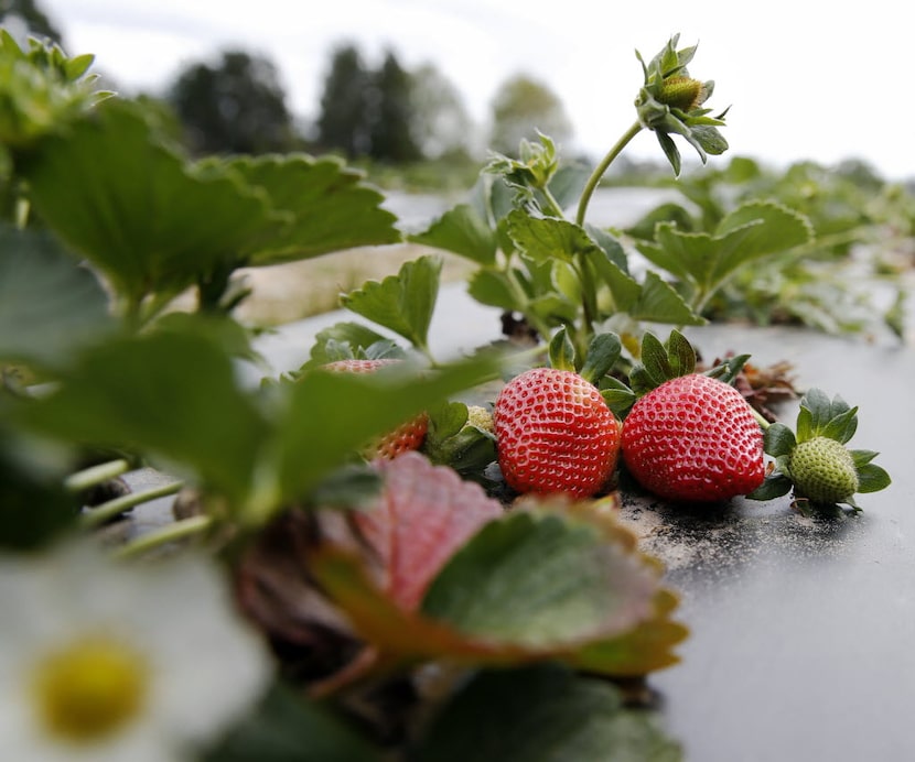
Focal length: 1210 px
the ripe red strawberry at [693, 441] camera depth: 296 millimeters
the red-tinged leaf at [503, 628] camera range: 200 millimeters
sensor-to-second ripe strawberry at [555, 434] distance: 293 millimeters
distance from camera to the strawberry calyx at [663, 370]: 315 millimeters
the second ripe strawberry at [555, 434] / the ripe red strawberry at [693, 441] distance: 34 millimeters
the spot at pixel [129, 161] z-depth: 204 millimeters
